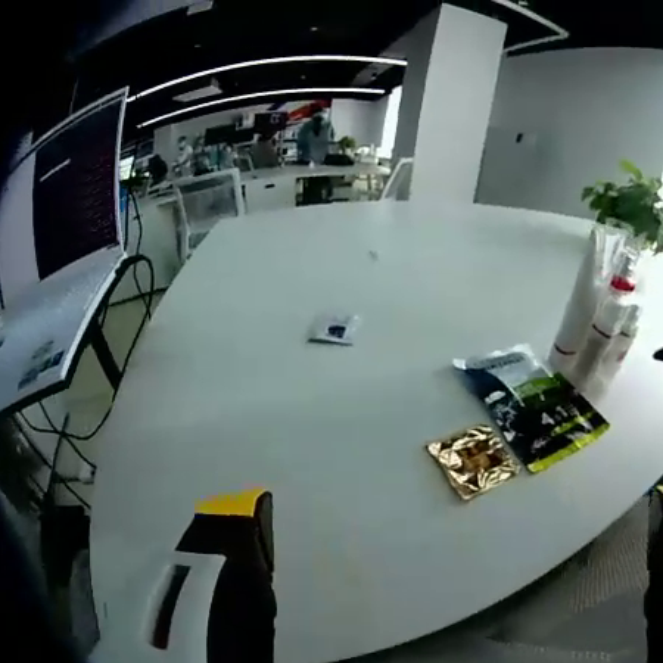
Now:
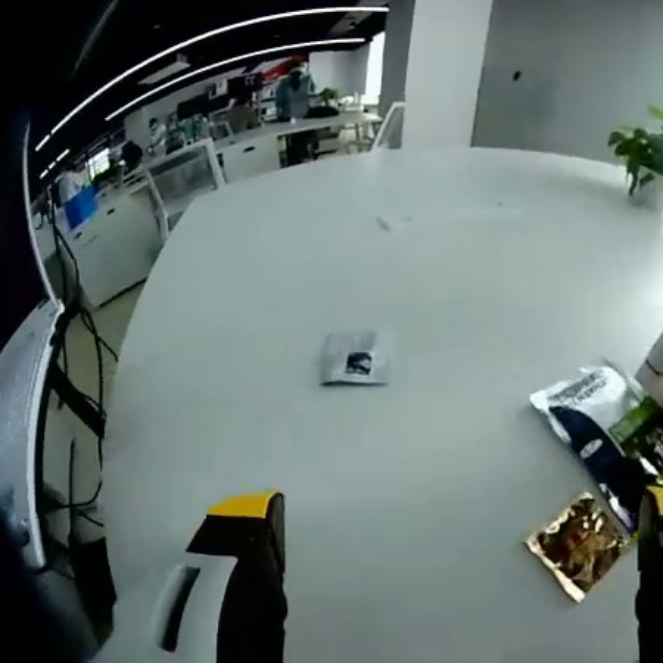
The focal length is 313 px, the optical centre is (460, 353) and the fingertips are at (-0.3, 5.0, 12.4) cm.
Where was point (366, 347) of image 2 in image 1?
[344, 322]
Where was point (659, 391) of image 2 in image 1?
[567, 368]
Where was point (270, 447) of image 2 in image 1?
[262, 374]
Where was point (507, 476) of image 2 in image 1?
[423, 405]
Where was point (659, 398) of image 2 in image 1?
[566, 374]
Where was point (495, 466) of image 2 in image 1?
[416, 397]
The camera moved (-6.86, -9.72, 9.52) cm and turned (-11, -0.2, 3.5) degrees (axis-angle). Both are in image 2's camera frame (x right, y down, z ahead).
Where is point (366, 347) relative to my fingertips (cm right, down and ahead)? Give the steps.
In image 1: (344, 322)
Lens distortion: small
Without the rotation = (344, 322) rotated by (11, 0.2, -3.5) degrees = (337, 267)
Shift in y = 267 − 347 = -80 px
Pixels from centre = 267 − 353 = -86 px
Depth = (focal length × move down − pixels from centre × move ahead) ÷ shift = (313 × (-9.72) − (-86) × 9.52) ÷ (-80) = (-3042.36 − (-818.72)) ÷ (-80) = -2223.64 ÷ (-80) = 27.8 cm
Right of the camera ≈ -8.6 cm
Down from the camera ≈ -0.5 cm
From the fingertips = (right, down, depth) − fingertips = (-8.6, -0.5, 27.8) − (-0.3, 5.0, 12.4) = (-8.3, -5.5, 15.4) cm
Between the fingers? no
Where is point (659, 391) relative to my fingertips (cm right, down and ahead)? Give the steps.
In image 1: (567, 368)
Lens distortion: too large to triangulate
Depth by eye ≈ 26.3 cm
Right of the camera ≈ 19.7 cm
Down from the camera ≈ 3.7 cm
From the fingertips = (right, down, depth) − fingertips = (19.7, 3.7, 26.3) − (-0.3, 5.0, 12.4) = (20.0, -1.3, 13.9) cm
Between the fingers? no
